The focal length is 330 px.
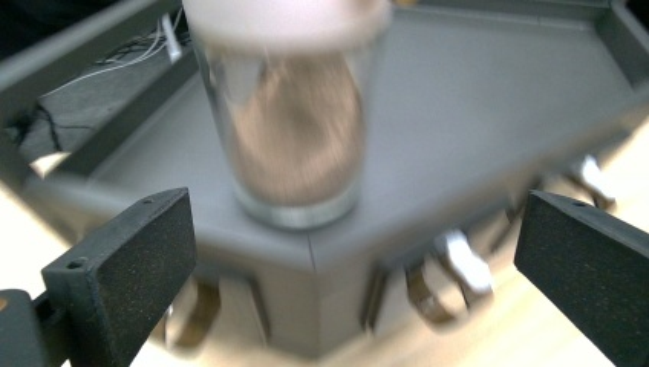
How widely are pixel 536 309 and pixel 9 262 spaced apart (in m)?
0.42

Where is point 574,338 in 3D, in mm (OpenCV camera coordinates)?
(178, 110, 234)

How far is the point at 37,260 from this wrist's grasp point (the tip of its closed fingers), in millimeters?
303

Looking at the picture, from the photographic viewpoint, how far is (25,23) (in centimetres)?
171.3

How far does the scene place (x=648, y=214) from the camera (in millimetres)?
313

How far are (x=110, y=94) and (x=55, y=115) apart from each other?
0.25 m

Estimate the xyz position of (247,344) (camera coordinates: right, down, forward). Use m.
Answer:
(-0.054, 0.112, 0.229)

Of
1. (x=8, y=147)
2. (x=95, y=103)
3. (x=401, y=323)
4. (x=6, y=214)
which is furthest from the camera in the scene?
(x=95, y=103)

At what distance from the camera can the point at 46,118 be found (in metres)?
1.48

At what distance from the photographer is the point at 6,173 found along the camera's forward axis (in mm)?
136

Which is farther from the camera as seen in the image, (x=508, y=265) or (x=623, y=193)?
(x=623, y=193)

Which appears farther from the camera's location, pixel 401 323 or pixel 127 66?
pixel 127 66

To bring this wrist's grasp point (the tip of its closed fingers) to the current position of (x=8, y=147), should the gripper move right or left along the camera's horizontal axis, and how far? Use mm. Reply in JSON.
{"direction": "left", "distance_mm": 139}

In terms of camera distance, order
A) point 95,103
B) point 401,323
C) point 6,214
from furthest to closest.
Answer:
point 95,103 → point 6,214 → point 401,323

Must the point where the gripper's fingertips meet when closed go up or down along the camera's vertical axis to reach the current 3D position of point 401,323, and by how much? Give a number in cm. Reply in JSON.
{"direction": "down", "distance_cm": 9.4}

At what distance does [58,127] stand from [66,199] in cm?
169.3

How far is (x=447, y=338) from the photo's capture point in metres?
0.23

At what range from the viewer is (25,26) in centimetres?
172.1

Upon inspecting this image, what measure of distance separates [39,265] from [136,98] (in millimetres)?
180

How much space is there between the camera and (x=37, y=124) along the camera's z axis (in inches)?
57.31

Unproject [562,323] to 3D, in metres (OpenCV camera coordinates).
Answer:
(0.174, 0.102, 0.241)

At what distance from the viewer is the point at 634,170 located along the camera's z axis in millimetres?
357

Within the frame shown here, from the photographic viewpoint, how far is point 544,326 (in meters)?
0.24

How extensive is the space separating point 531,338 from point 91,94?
1.98 m

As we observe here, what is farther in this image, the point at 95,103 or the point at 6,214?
the point at 95,103

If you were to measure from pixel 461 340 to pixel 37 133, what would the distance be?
1.81 metres

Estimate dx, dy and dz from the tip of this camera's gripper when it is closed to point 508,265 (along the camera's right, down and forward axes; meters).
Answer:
(0.141, 0.059, 0.156)
